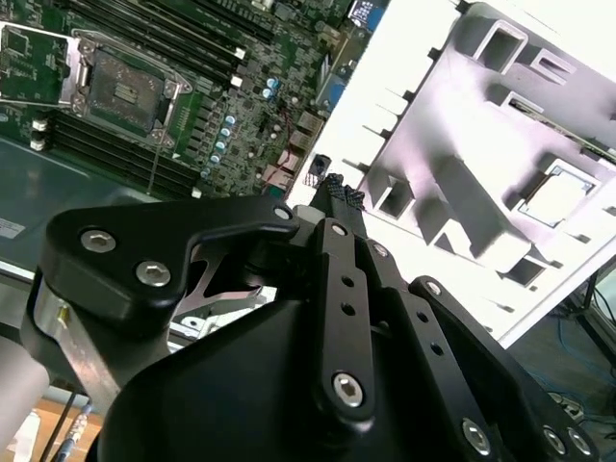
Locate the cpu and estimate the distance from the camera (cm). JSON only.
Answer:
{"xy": [557, 197], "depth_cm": 36.9}

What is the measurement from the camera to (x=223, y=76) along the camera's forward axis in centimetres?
32.2

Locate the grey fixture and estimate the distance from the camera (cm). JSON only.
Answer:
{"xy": [433, 135], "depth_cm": 35.8}

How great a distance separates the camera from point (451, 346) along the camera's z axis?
0.341ft

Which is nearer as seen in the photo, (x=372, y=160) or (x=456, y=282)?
(x=372, y=160)

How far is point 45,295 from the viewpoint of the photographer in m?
0.075

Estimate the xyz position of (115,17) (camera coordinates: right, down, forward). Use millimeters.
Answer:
(-152, -168, 300)

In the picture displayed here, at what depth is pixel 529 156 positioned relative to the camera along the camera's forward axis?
0.364m

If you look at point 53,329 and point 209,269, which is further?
point 209,269

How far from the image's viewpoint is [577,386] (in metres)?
1.805

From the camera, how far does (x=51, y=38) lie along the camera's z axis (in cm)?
31.2

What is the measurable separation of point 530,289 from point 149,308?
0.497 metres

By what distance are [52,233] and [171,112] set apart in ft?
0.970

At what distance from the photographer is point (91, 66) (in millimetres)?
319

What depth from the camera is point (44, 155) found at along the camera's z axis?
0.362 m

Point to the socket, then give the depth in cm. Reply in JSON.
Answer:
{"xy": [120, 91], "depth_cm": 33.1}

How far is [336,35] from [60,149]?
0.280 metres

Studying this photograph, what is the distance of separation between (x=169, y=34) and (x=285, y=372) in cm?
31.7

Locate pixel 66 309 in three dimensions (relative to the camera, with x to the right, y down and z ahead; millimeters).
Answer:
(-46, 15, 73)

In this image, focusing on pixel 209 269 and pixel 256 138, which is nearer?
pixel 209 269
